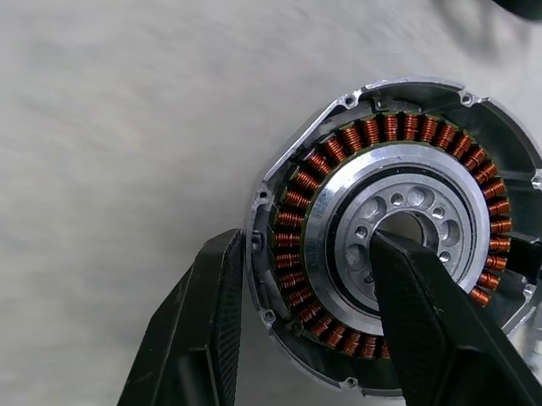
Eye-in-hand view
What is the depth value of the spot at (284, 245)? A rough figure will do. Write numbers in words. ten centimetres
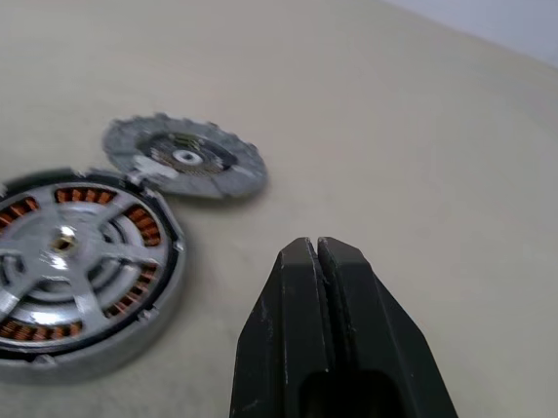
What is the depth value of the scalloped grey lid near (186, 156)? A rough figure will do. Write numbers in words. twenty-two centimetres
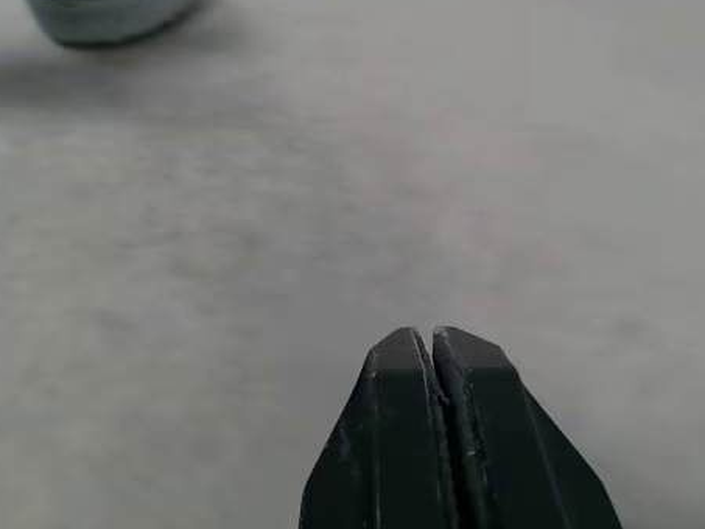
What is the depth value of the spot at (515, 436)? A rough figure will do. Write numbers in words. seven centimetres
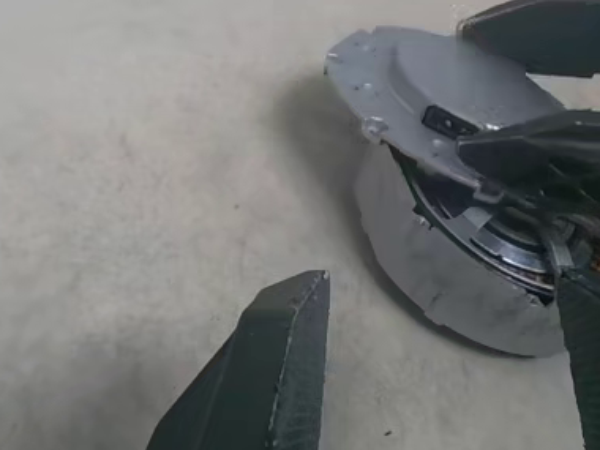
What is the depth value of the motor housing near (455, 270)? A rough figure will do. Write numbers in words. fifteen centimetres
